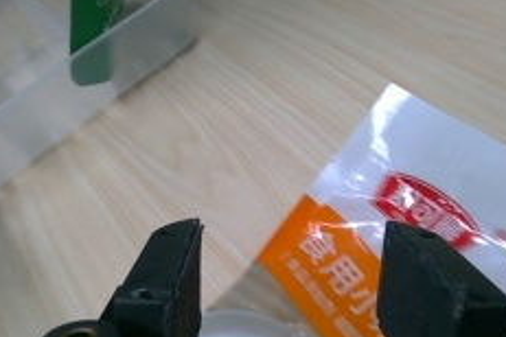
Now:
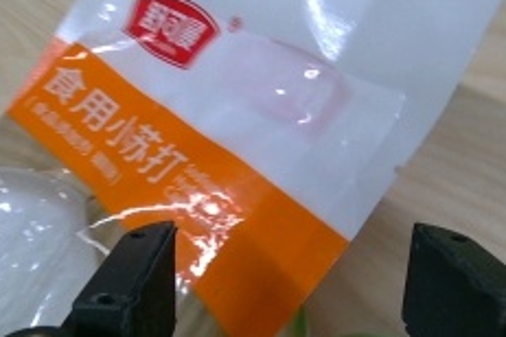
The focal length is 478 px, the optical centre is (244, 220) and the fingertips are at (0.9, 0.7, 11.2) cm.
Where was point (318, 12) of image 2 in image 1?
out of view
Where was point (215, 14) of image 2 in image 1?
[477, 217]
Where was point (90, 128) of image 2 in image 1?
[335, 291]
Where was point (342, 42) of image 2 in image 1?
out of view
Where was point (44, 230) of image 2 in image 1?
out of view
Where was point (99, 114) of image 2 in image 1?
[345, 280]
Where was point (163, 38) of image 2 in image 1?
[412, 220]
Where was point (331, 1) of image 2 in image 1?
out of view
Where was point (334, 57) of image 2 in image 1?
out of view
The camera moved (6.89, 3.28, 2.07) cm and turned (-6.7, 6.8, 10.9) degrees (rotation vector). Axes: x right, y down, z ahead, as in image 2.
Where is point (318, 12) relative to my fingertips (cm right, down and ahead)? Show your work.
In image 1: out of view, so can't triangulate
Depth by eye ≈ 13.2 cm
Right of the camera = (x − centre x) × depth / focal length = (318 − 244) × 13.2 / 478 = 2.0 cm
Down from the camera = (y − centre y) × depth / focal length = (12 − 220) × 13.2 / 478 = -5.7 cm
Offset = (right, down, depth) − fingertips = (2.0, -5.7, 13.2) − (0.9, 0.7, 11.2) = (1.1, -6.4, 2.0) cm
Is that point where the fingertips would close? no
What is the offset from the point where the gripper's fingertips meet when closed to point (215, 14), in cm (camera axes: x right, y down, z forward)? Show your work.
In image 1: (477, 217)
Lens distortion: small
With the camera's turn undone = (477, 217) rotated by (6.7, -6.8, -10.9) degrees = (403, 125)
Disparity in x = 403 − 215 = 188 px
Pixels from centre = 403 − 244 = 159 px
Depth = (focal length × move right − pixels from centre × move ahead) / disparity = (478 × 6.89 − 159 × 2.07) / 188 = (3293.42 − 329.13) / 188 = 2964.29 / 188 = 15.8 cm
Right of the camera = (x − centre x) × depth / focal length = (215 − 244) × 15.8 / 478 = -1.0 cm
Down from the camera = (y − centre y) × depth / focal length = (14 − 220) × 15.8 / 478 = -6.8 cm
Offset = (right, down, depth) − fingertips = (-1.0, -6.8, 15.8) − (0.9, 0.7, 11.2) = (-1.9, -7.5, 4.6) cm
Is that point where the fingertips would close? no
